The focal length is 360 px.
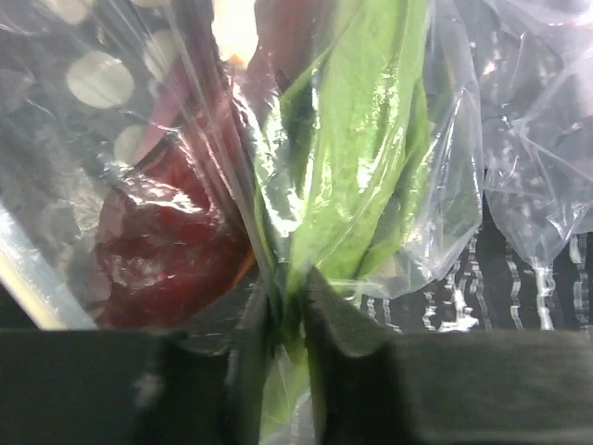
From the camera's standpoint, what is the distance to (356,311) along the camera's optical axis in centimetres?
9.3

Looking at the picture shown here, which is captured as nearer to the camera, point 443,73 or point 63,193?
point 63,193

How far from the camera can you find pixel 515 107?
0.319 metres

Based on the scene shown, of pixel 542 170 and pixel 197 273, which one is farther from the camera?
pixel 542 170

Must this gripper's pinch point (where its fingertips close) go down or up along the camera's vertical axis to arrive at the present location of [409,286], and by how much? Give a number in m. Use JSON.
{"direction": "down", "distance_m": 0.022}

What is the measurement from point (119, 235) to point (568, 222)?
37.5 centimetres

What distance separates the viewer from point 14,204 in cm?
16.0

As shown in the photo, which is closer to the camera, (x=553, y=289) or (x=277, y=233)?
(x=277, y=233)

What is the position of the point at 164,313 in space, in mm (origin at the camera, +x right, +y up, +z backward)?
(-60, -43, -175)

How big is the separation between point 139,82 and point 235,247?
100 millimetres

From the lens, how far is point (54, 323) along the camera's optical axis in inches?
6.19

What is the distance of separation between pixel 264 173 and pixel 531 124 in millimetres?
304

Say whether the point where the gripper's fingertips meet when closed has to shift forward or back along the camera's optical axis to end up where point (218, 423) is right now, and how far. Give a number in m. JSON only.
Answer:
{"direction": "back", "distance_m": 0.091}

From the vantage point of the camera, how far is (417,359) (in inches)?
1.26

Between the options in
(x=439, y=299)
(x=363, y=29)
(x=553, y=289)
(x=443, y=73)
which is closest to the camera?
(x=363, y=29)

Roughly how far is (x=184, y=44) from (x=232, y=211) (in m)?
0.089

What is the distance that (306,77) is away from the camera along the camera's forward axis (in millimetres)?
151

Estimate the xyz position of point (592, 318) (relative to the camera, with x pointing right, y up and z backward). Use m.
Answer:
(0.280, -0.086, -0.331)

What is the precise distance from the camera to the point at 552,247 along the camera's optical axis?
0.318 meters

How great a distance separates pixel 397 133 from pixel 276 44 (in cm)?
6.7

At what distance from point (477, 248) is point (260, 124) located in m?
0.212

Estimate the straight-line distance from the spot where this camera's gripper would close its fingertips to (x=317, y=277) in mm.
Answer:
28

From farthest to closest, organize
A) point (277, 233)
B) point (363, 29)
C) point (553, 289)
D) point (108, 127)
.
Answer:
point (553, 289)
point (108, 127)
point (363, 29)
point (277, 233)

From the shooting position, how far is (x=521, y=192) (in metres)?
0.309

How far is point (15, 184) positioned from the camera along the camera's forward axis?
0.161 m

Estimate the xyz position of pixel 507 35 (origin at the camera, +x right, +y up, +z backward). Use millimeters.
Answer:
(198, 172, -327)

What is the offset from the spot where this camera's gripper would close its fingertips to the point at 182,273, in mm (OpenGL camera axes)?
(-51, -5, -30)
